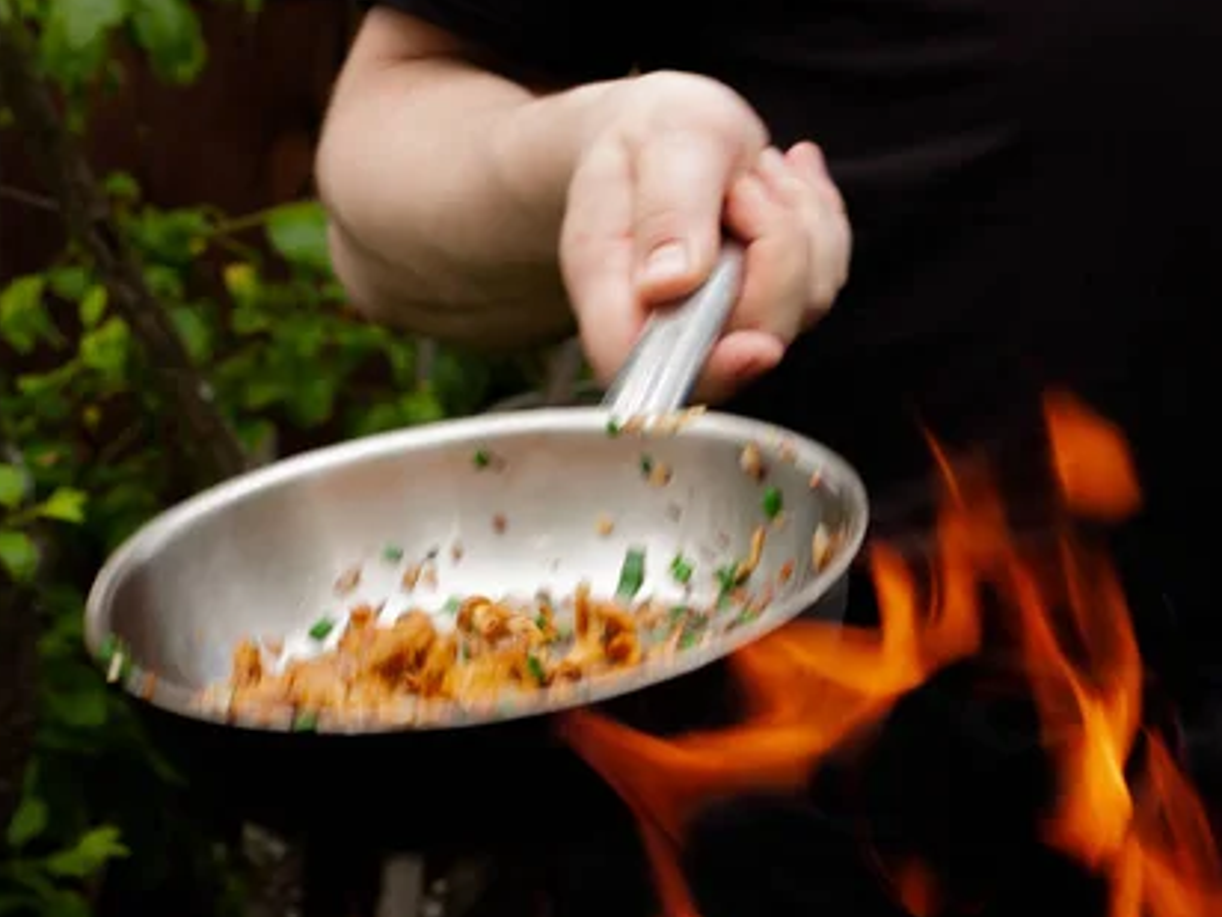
The estimated depth of the frying pan at pixel (470, 547) from the camera is 97 cm.
